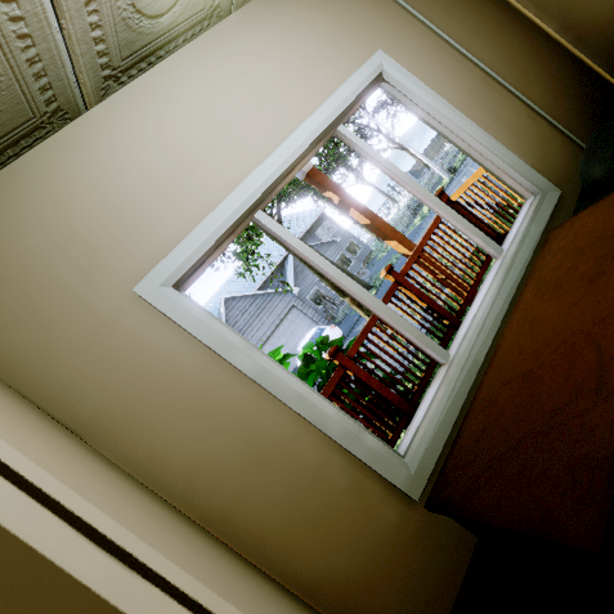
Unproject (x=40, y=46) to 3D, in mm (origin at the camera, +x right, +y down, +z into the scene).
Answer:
(-920, -905, 1455)

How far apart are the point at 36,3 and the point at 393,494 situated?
2.12 m

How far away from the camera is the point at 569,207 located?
94.5 inches

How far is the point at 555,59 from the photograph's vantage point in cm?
285

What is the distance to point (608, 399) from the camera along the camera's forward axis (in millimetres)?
976

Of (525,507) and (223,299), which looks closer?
(525,507)

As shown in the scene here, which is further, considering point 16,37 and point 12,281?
point 12,281

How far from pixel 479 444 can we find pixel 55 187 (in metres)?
1.86

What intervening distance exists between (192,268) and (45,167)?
71 centimetres

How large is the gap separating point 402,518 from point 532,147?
228cm

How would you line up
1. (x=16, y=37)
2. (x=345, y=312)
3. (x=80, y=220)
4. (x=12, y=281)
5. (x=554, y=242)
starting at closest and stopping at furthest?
(x=16, y=37), (x=12, y=281), (x=80, y=220), (x=554, y=242), (x=345, y=312)

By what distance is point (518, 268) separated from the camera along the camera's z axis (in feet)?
7.03

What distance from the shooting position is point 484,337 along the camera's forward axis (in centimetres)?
195

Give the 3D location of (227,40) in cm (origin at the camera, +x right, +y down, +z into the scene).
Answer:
(-41, -141, 215)

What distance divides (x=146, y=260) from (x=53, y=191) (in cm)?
46

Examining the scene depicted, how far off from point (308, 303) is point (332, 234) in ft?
29.6

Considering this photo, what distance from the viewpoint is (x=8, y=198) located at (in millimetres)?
1643

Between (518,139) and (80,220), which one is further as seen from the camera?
(518,139)

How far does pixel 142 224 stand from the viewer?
5.70 feet

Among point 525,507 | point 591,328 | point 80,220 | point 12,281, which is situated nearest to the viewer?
point 525,507

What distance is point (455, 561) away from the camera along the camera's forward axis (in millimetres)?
1617

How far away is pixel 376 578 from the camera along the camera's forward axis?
154 centimetres

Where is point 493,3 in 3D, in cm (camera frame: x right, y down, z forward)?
(137, -222, 287)
